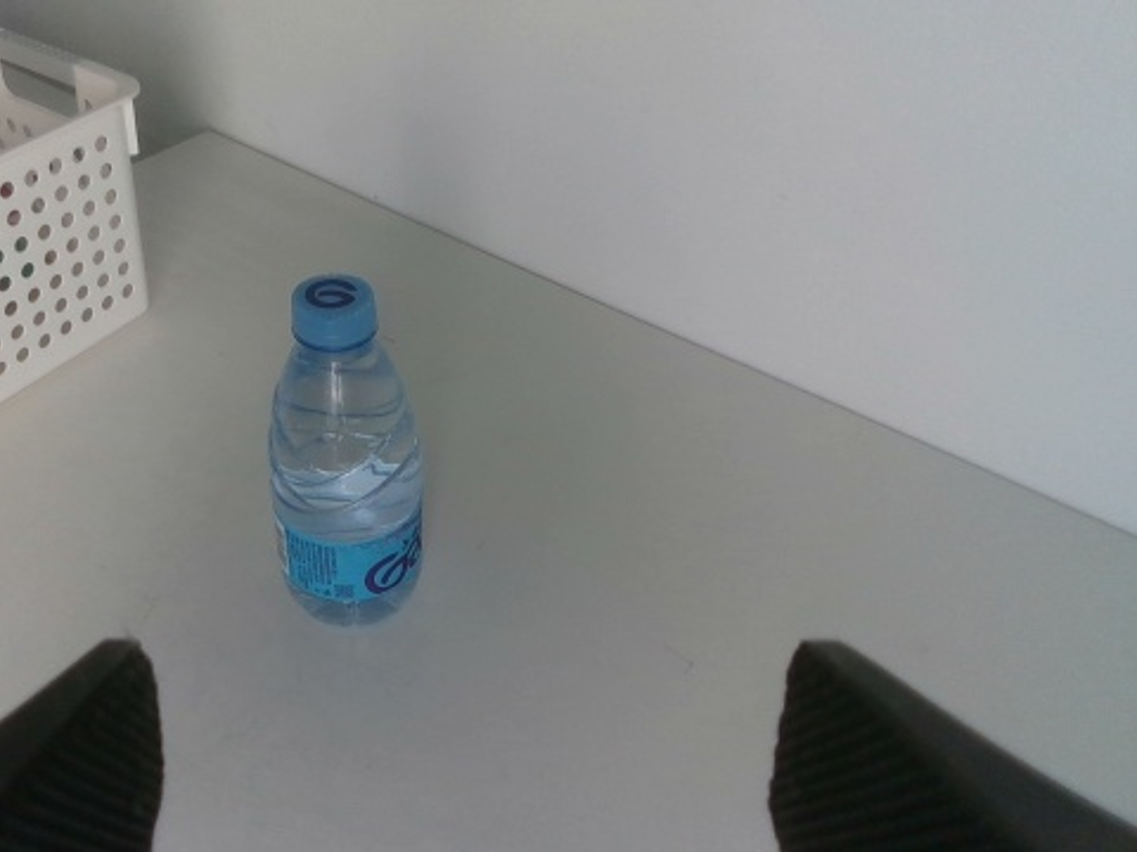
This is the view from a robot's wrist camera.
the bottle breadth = 6.5 cm
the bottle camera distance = 42.7 cm
